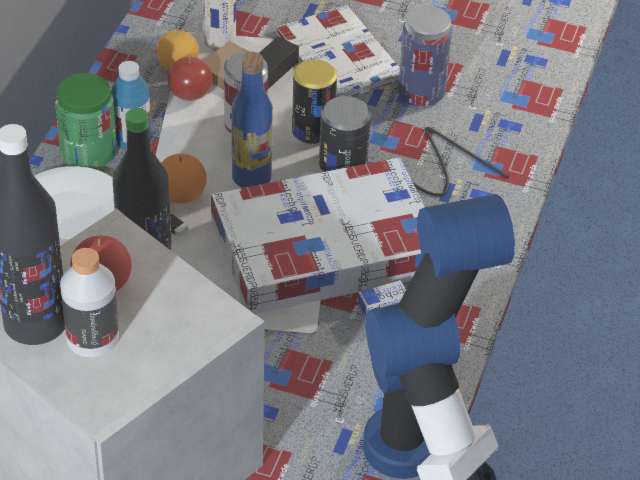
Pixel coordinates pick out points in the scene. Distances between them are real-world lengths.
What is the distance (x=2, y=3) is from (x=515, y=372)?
125.4 centimetres

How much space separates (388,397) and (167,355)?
318 millimetres

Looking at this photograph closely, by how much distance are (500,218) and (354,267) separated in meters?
0.648

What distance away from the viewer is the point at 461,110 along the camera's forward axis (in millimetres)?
2830

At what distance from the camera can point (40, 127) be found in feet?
10.485

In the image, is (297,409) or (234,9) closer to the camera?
(297,409)

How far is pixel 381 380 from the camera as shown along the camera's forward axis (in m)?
2.221

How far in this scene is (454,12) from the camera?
2.998 metres

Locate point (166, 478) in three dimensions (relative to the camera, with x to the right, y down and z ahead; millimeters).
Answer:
(-185, 287, 2162)

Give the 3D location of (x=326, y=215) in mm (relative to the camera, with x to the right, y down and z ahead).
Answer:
(9, -35, 2580)

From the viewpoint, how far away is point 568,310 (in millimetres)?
3619

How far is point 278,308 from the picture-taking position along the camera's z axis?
2.525 meters

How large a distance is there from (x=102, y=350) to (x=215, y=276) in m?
0.498

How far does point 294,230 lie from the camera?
2557mm

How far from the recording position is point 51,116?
3.233 meters

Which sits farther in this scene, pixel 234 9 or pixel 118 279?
pixel 234 9

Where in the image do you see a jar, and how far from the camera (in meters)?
[424, 55], 2.752 meters
